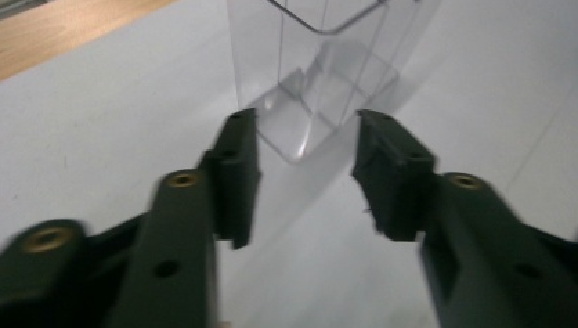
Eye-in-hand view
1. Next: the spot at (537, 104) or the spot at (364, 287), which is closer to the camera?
the spot at (364, 287)
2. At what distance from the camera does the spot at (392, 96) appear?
23.1 centimetres
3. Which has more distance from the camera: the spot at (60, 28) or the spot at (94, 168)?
the spot at (60, 28)
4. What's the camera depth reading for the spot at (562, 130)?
22.9 centimetres
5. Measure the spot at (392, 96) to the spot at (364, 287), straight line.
14.3 centimetres
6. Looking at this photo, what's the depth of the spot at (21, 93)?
20.5 centimetres
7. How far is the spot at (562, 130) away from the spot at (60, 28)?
42.3 centimetres
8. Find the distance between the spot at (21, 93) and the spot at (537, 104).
38.7 centimetres
